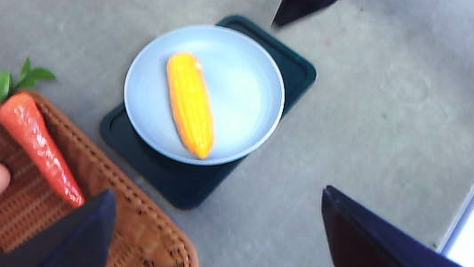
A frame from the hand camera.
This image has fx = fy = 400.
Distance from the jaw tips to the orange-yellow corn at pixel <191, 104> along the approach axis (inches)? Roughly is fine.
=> 14 in.
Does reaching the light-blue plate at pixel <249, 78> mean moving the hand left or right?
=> Right.
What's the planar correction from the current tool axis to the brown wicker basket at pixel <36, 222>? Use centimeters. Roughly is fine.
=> Left: 20 cm / down: 21 cm.
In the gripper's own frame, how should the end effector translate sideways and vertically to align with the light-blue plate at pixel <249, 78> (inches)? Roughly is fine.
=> Right: 2 in / down: 4 in.
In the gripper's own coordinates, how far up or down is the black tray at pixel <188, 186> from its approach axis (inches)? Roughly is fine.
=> Down: 7 in.
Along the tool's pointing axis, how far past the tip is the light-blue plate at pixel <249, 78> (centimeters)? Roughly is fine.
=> 42 cm.
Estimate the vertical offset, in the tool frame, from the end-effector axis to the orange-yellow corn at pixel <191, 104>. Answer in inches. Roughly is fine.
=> Down: 4 in.
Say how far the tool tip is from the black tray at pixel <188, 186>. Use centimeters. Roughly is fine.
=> 36 cm.
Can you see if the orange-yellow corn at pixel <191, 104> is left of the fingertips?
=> Yes.
